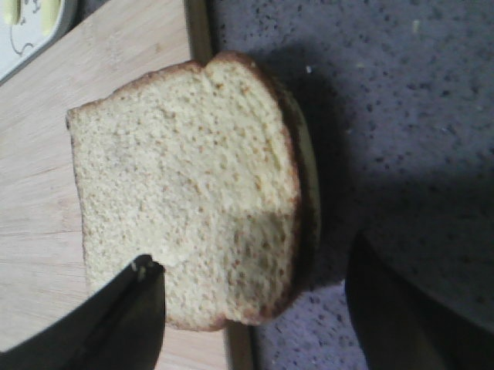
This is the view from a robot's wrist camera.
Q: Should the TCP slide left or right to align with the cutting board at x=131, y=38?
A: left
Q: State the up/down offset of the cutting board from the gripper's pointing line in the end effector's frame. A rough figure will do.
A: 3 inches up
